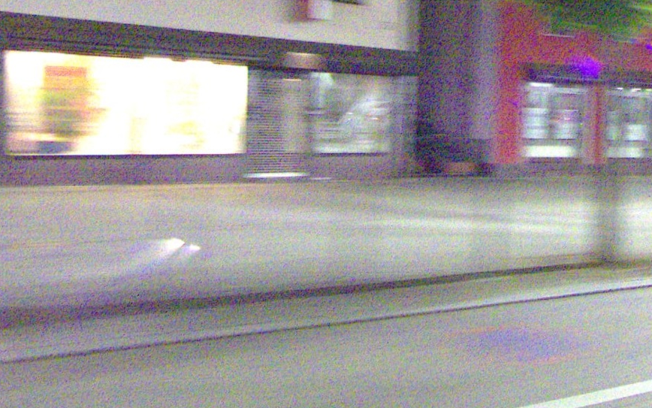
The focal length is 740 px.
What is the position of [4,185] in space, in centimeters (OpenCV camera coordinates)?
(-573, -37, 1417)

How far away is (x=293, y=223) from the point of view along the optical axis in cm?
1096

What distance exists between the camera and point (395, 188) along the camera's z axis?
15705mm

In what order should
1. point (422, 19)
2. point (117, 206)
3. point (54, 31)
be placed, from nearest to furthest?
point (117, 206), point (54, 31), point (422, 19)

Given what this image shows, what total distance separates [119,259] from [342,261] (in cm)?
232

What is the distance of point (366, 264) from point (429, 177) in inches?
426

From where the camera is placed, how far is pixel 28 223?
10513mm

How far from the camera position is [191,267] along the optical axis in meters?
7.60

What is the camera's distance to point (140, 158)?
51.8 feet

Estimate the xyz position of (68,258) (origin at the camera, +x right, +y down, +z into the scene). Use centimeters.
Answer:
(-264, 53, 819)

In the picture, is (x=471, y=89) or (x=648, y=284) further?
(x=471, y=89)

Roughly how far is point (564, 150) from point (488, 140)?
2921 millimetres

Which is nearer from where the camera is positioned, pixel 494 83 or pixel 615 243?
pixel 615 243

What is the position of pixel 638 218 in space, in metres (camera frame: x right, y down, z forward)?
(5.30, 0.25, 12.05)

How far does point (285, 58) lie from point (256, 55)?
2.41ft

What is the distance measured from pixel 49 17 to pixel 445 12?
37.6 feet

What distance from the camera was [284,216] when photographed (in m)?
11.7

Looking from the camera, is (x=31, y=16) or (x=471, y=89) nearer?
(x=31, y=16)

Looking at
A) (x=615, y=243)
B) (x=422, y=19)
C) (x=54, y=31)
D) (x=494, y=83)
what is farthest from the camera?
(x=422, y=19)

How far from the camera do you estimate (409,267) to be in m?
7.52

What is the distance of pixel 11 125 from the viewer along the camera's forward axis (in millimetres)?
14512

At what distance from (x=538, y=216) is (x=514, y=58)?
9.26 meters

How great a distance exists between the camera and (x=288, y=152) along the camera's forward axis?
17.6 meters
